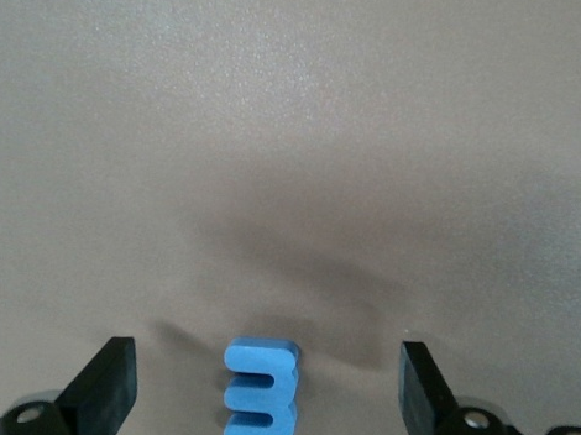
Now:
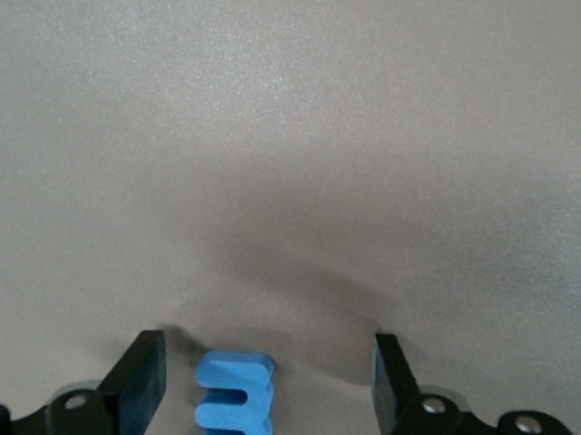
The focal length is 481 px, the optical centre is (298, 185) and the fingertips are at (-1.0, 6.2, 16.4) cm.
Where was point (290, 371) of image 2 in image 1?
[314, 357]
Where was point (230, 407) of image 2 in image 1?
[257, 390]
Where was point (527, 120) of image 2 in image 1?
[547, 116]
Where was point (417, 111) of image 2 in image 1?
[439, 107]
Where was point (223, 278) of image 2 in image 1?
[248, 268]
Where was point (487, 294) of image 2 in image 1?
[506, 285]
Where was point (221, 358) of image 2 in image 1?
[249, 344]
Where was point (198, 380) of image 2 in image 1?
[226, 364]
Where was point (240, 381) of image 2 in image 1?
[267, 365]
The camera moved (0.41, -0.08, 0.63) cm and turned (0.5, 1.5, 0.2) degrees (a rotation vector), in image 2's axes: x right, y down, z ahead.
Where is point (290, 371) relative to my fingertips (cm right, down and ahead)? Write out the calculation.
In image 1: (314, 357)
Lens distortion: small
Corrected for the turn = (314, 357) rotated by (-0.5, -1.5, -0.2) degrees = (302, 362)
Disparity in x = 302 - 290 = 12 px
Pixels from centre = 302 - 298 = 4 px
Depth = (focal length · move right - pixels from centre · move ahead) / disparity = (481 · 0.41 - 4 · 0.63) / 12 = (197.21 - 2.52) / 12 = 194.69 / 12 = 16.2 cm
Right of the camera = (x - centre x) · depth / focal length = (290 - 298) · 16.2 / 481 = -0.3 cm
Down from the camera = (y - centre y) · depth / focal length = (371 - 185) · 16.2 / 481 = 6.3 cm
From the fingertips = (right, down, depth) - fingertips = (-0.3, 6.3, 16.2) - (-1.0, 6.2, 16.4) = (0.7, 0.1, -0.2) cm
If I closed now, would that point be between the fingertips? yes
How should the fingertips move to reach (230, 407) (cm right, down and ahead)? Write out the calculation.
In image 1: (257, 390)
Lens distortion: small
Corrected for the turn = (257, 390) rotated by (-0.5, -1.5, -0.2) degrees = (245, 396)
Disparity in x = 245 - 230 = 15 px
Pixels from centre = 245 - 298 = -53 px
Depth = (focal length · move right - pixels from centre · move ahead) / disparity = (481 · 0.41 - (-53) · 0.63) / 15 = (197.21 - (-33.39)) / 15 = 230.6 / 15 = 15.4 cm
Right of the camera = (x - centre x) · depth / focal length = (230 - 298) · 15.4 / 481 = -2.2 cm
Down from the camera = (y - centre y) · depth / focal length = (407 - 185) · 15.4 / 481 = 7.1 cm
From the fingertips = (right, down, depth) - fingertips = (-2.2, 7.1, 15.4) - (-1.0, 6.2, 16.4) = (-1.2, 0.9, -1.0) cm
If I closed now, would that point be between the fingertips? yes
